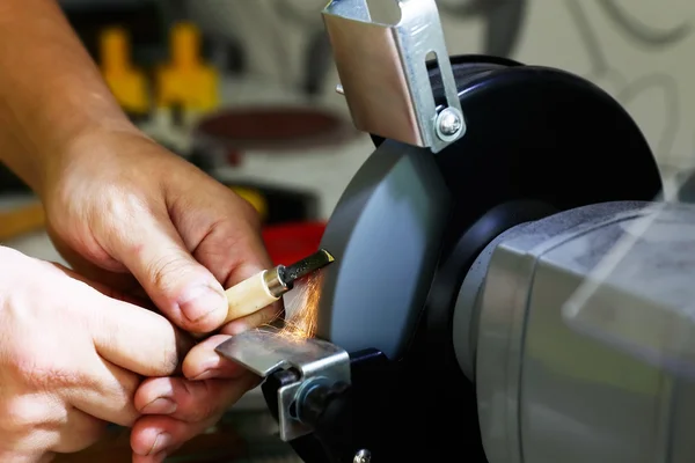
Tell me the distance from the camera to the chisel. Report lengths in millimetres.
665 mm
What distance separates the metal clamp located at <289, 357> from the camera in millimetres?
604 mm
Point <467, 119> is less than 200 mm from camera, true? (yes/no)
no
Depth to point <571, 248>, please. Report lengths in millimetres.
561 mm
